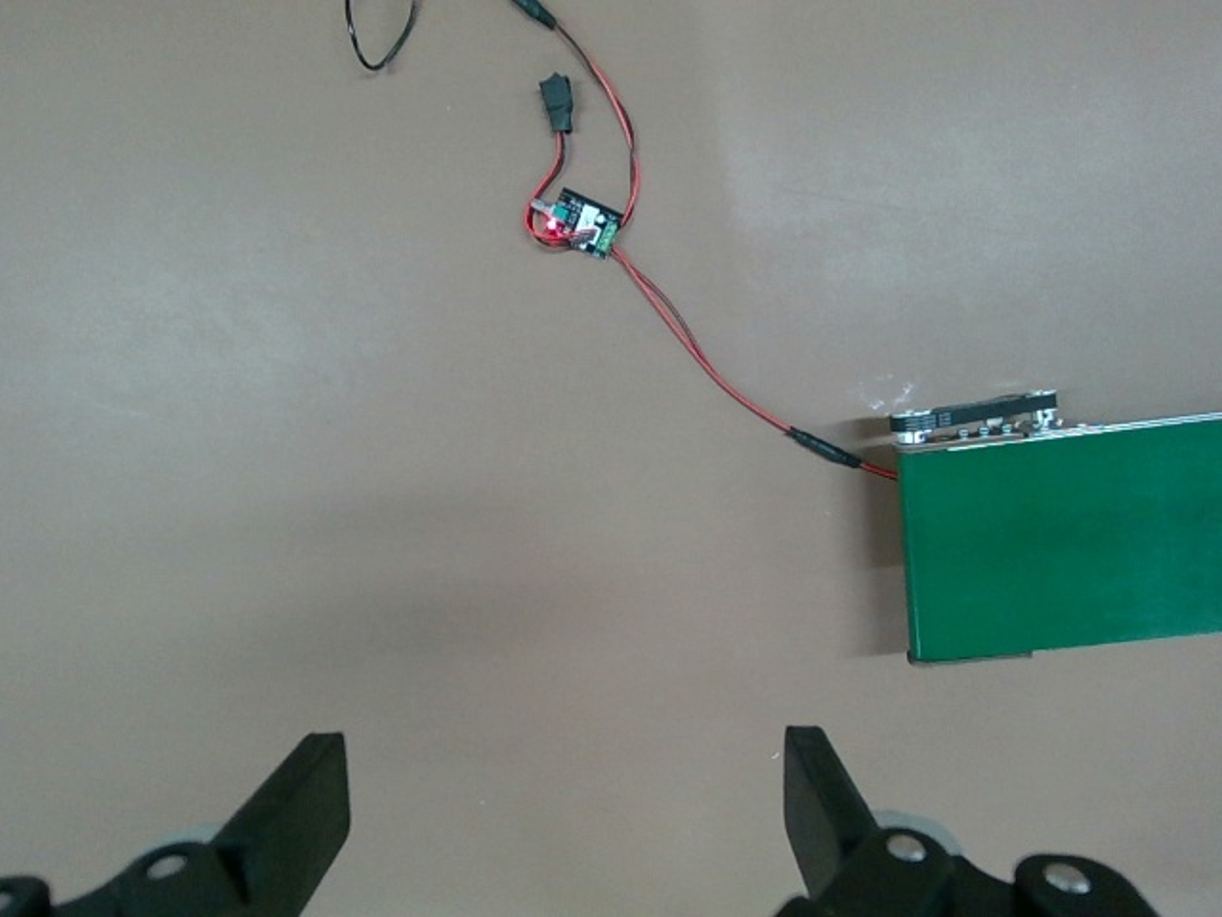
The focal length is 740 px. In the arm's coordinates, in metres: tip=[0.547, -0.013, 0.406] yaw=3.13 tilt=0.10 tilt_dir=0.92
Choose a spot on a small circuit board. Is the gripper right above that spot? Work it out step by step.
Small circuit board: at (583, 218)
Going straight down, the gripper lands at: (636, 456)
Gap right in the picture ≈ -0.036 m
Gap up in the picture ≈ 0.177 m
Picture right, in the arm's axes = (cos(yaw), sin(yaw)) = (cos(3.13), sin(3.13)) = (-1.000, 0.012)
Picture up, in the arm's axes = (-sin(yaw), cos(yaw)) = (-0.012, -1.000)
Move = gap right × picture right + gap up × picture up = -0.036 × (-1.000, 0.012) + 0.177 × (-0.012, -1.000) = (0.034, -0.177) m
Goal = tip + move = (0.547, -0.013) + (0.034, -0.177) = (0.581, -0.190) m
Length of the move = √(0.034² + (-0.177)²) = 0.180 m
Lined up (within 0.02 m)? 0.180 ≥ 0.02, so no
